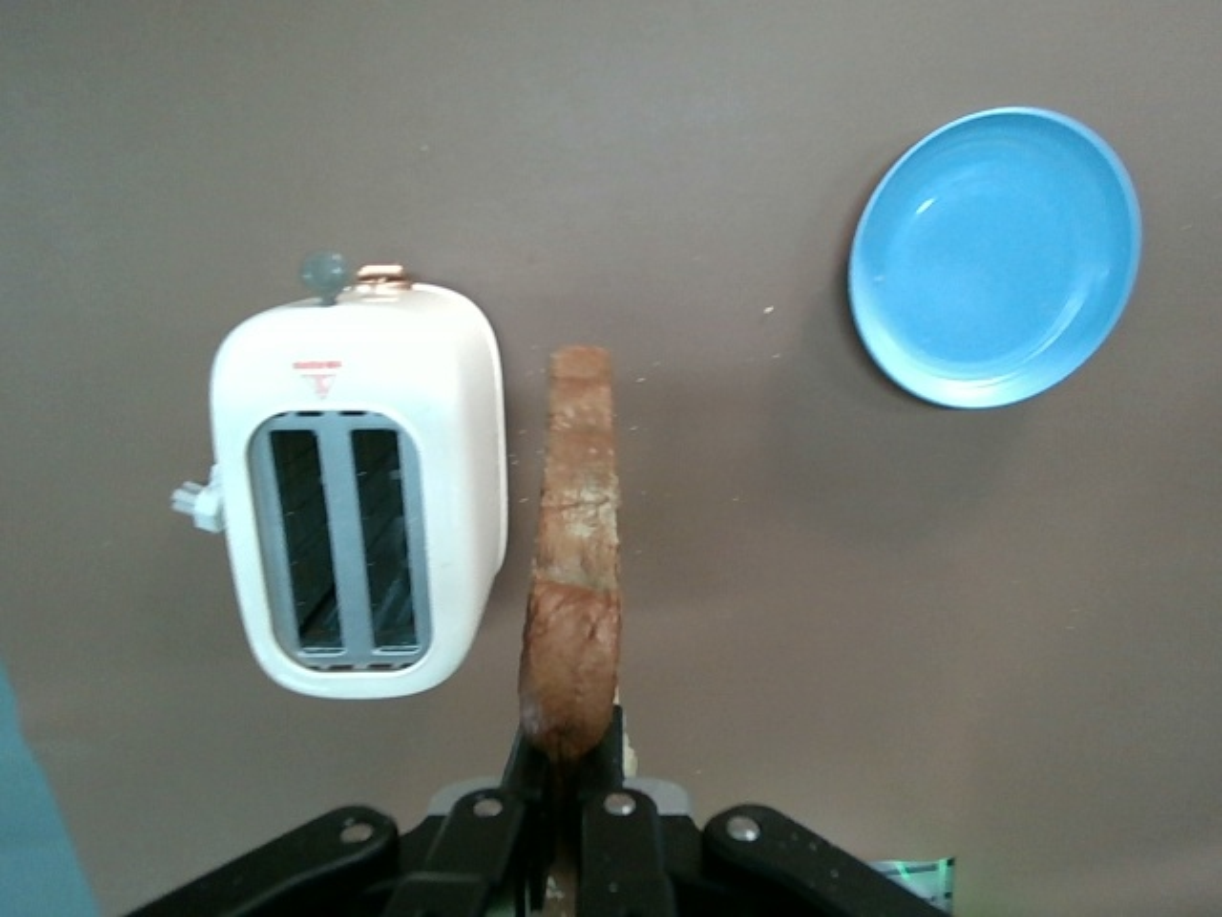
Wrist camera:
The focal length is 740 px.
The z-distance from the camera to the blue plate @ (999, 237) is 20.2 inches.
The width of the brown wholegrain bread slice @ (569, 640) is 0.7 inches.
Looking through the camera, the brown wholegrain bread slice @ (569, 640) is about 5.4 inches away.
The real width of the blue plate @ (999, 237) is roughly 7.7 inches.
